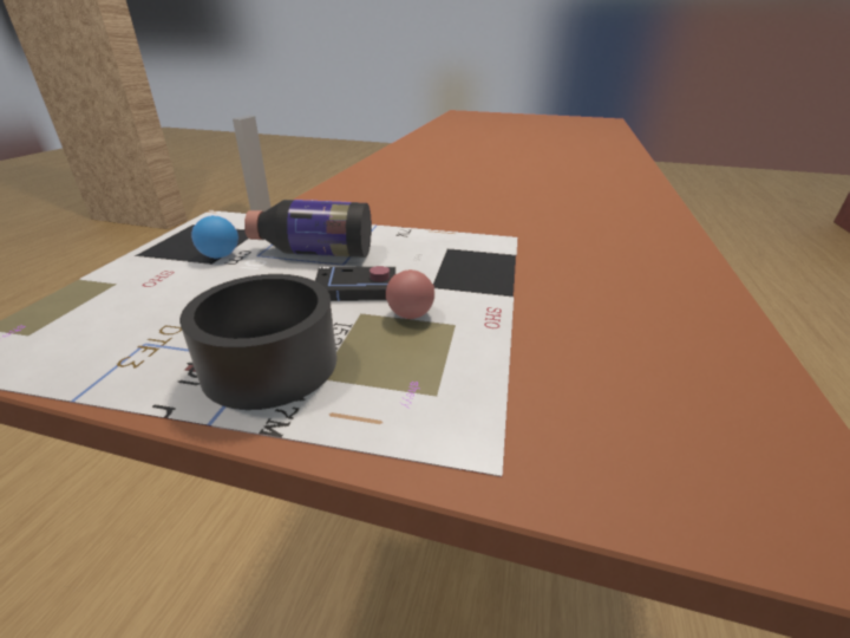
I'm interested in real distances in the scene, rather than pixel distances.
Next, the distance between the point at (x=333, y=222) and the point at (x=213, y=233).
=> 11.8 centimeters.
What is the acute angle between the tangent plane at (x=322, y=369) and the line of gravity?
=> 0 deg.
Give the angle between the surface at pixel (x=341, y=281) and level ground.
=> 0 deg.
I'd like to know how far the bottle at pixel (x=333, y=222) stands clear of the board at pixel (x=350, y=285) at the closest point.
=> 2.6 centimeters.
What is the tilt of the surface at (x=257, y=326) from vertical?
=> 0 deg.
